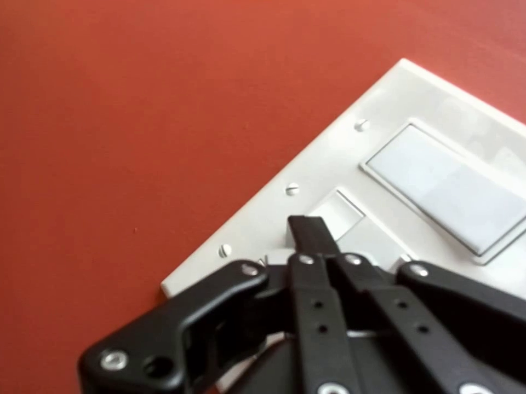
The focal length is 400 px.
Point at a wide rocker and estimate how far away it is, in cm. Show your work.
Pixel: (450, 186)
Opposite edges: (393, 136), (518, 237)
Size in the image = √((518 − 393)² + (237 − 136)²) = 161 px
Physical size ≈ 6.4 cm
Distance = focal length × physical size / size in the image = 400 × 6.4 / 161 = 15.9 cm
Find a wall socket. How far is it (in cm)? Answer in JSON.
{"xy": [377, 197], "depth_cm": 17.5}
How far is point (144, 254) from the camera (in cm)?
22.4
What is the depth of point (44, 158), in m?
0.291
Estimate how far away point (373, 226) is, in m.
0.170
